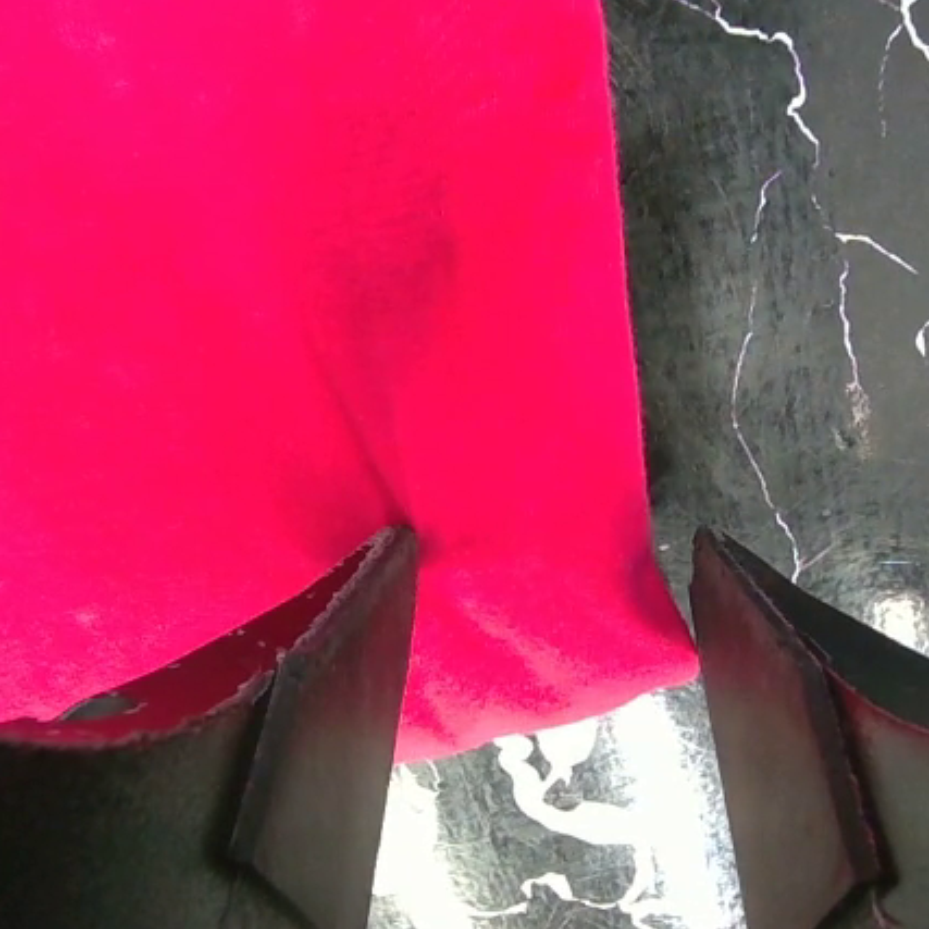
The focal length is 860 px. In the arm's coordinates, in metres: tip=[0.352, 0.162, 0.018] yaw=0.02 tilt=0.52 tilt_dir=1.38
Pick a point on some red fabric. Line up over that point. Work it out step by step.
Red fabric: at (238, 255)
Spot straight below the gripper: (546, 536)
Gap right in the picture ≈ -0.047 m
Gap up in the picture ≈ 0.052 m
Picture right, in the arm's axes = (cos(yaw), sin(yaw)) = (cos(0.02), sin(0.02)) = (1.000, 0.020)
Picture up, in the arm's axes = (-sin(yaw), cos(yaw)) = (-0.020, 1.000)
Move = gap right · picture right + gap up · picture up = -0.047 · (1.000, 0.020) + 0.052 · (-0.020, 1.000) = (-0.048, 0.051) m
Target = tip + move = (0.352, 0.162) + (-0.048, 0.051) = (0.304, 0.213) m
Distance to move = √((-0.048)² + 0.051²) = 0.070 m
Lined up already (within 0.02 m)? 0.070 ≥ 0.02, so no
